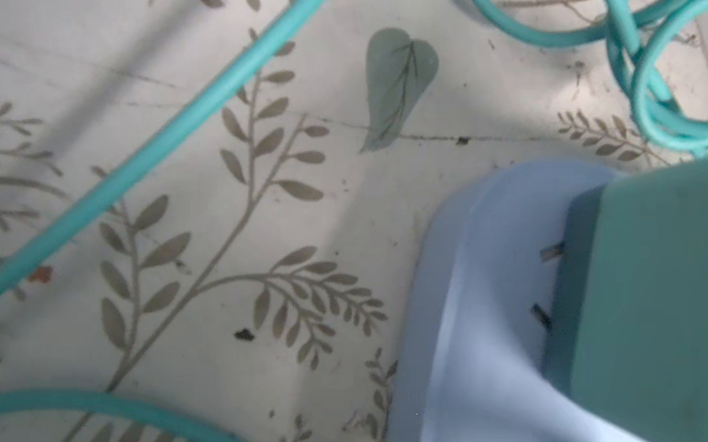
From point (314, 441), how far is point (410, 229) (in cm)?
5.4

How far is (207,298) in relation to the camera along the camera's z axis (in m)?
0.108

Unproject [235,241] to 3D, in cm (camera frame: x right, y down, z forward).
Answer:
(-2.6, 0.5, 11.0)

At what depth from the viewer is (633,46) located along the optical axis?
0.286 ft

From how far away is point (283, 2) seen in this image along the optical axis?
0.377 feet

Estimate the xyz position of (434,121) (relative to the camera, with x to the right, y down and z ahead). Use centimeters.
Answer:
(2.2, -2.5, 11.8)

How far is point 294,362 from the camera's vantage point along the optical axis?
0.359 feet

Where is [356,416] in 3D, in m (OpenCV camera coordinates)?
(0.001, 0.046, 0.110)

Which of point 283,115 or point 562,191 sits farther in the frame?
point 283,115

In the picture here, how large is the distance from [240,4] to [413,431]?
9.7 centimetres

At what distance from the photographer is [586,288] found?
0.074 meters

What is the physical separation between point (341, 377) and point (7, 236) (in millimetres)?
73

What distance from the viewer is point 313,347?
0.361 ft

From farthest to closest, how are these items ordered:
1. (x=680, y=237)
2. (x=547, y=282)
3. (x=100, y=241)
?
(x=100, y=241) > (x=547, y=282) > (x=680, y=237)

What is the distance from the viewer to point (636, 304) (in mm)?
59

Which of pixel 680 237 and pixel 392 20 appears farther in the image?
pixel 392 20

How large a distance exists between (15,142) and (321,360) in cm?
7.5

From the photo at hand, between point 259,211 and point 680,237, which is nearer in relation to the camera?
point 680,237

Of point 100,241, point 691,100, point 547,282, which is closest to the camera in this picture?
point 547,282

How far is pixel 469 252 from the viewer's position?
0.085 meters

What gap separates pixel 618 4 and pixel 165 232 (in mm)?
106

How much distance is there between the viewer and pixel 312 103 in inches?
4.49

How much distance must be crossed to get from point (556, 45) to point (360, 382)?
10.0cm
